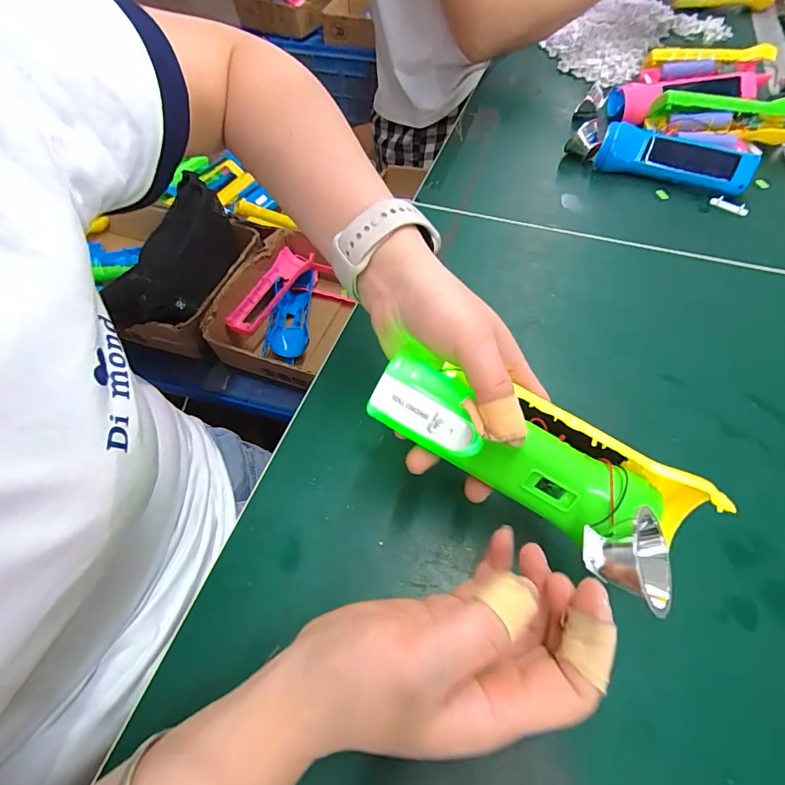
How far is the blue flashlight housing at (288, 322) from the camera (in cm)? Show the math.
Edges: (308, 270), (288, 363)
Real size ≈ 13.7 cm
Size in the image = √((308 − 288)² + (363 − 270)²) = 95 px
Focal length ≈ 420 px
Distance = focal length × real size / size in the image = 420 × 13.7 / 95 = 60.6 cm
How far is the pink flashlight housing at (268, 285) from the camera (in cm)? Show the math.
Edges: (311, 253), (239, 335)
Real size ≈ 15.6 cm
Size in the image = √((311 − 239)² + (335 − 253)²) = 109 px
Distance = focal length × real size / size in the image = 420 × 15.6 / 109 = 60.1 cm
